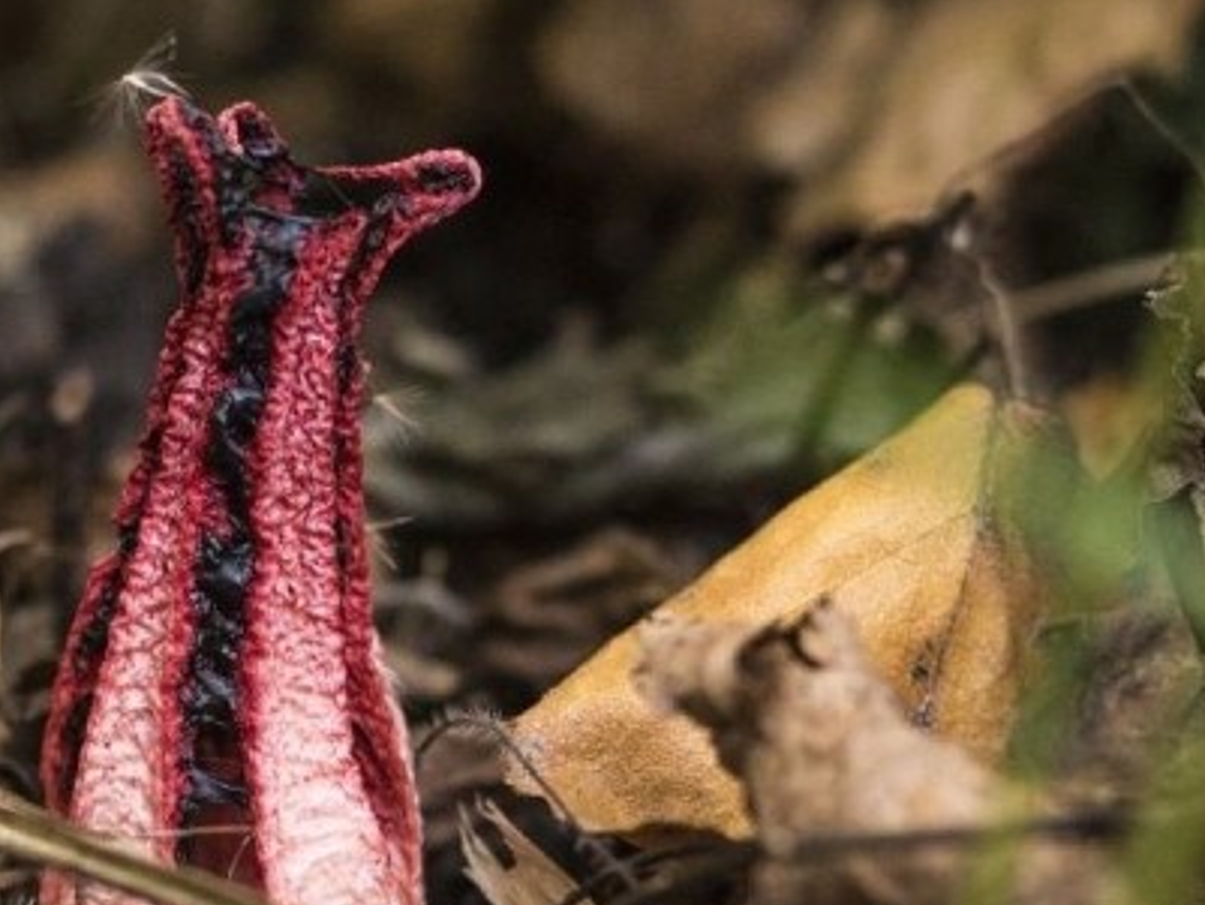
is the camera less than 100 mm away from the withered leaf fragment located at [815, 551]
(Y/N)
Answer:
N.
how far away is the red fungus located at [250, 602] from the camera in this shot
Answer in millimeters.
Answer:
Roughly 223 mm.
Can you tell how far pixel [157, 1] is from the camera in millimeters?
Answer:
Roughly 404 mm.
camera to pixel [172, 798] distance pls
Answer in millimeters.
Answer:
Roughly 224 mm.
